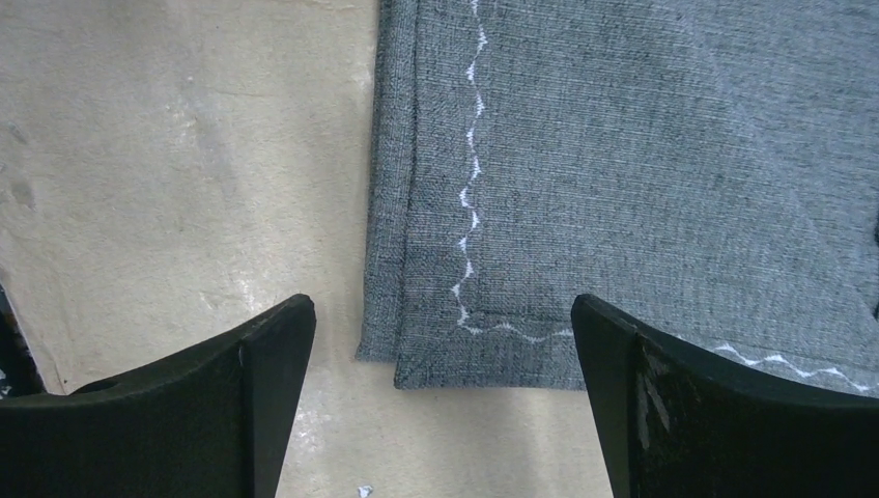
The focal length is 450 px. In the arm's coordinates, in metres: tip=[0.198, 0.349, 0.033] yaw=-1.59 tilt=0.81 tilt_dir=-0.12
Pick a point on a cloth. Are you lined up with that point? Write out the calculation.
Cloth: at (642, 166)
Where the gripper would land, going straight down: (437, 292)
Offset right in the picture: about 0.079 m
Offset up in the picture: about 0.049 m
Picture right, in the arm's axes = (cos(yaw), sin(yaw)) = (cos(-1.59), sin(-1.59)) = (-0.019, -1.000)
Picture up, in the arm's axes = (-sin(yaw), cos(yaw)) = (1.000, -0.019)
Move = offset right * picture right + offset up * picture up = 0.079 * (-0.019, -1.000) + 0.049 * (1.000, -0.019) = (0.047, -0.080) m
Target = tip + move = (0.198, 0.349) + (0.047, -0.080) = (0.245, 0.269) m
Distance to move = sqrt(0.047^2 + (-0.080)^2) = 0.093 m
Lined up (within 0.02 m)? 0.093 >= 0.02, so no
